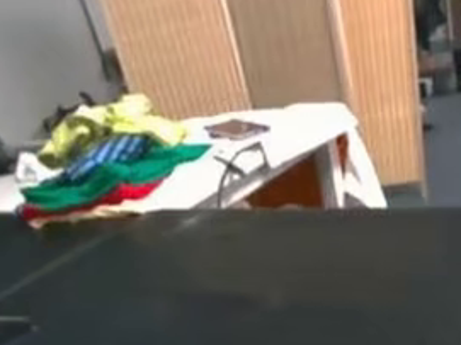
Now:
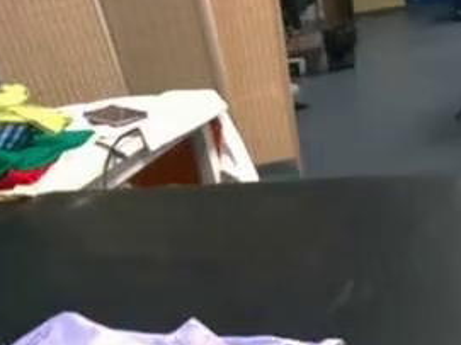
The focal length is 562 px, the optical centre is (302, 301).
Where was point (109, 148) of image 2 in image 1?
[227, 163]
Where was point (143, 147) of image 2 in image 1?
[263, 163]
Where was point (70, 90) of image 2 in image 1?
[196, 107]
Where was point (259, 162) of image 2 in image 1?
[384, 185]
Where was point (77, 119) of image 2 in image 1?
[196, 132]
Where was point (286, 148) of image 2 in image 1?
[411, 172]
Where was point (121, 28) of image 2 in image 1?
[251, 45]
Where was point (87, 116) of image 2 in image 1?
[208, 130]
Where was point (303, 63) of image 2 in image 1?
[430, 84]
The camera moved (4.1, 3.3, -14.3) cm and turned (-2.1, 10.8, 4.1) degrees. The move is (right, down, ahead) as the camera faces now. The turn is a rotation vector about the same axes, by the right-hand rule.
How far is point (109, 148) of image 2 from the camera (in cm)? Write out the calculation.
In image 1: (227, 163)
Lens distortion: small
Without the rotation = (227, 163) rotated by (2.1, -10.8, -4.1) degrees = (103, 144)
Parallax in x = 103 - 109 = -6 px, too small to triangulate
Depth by eye ≈ 103.1 cm
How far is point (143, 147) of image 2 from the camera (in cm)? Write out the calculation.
In image 1: (263, 163)
Lens distortion: small
Without the rotation = (263, 163) rotated by (2.1, -10.8, -4.1) degrees = (142, 143)
Parallax in y = 143 - 147 = -4 px, too small to triangulate
Depth by eye ≈ 110.0 cm
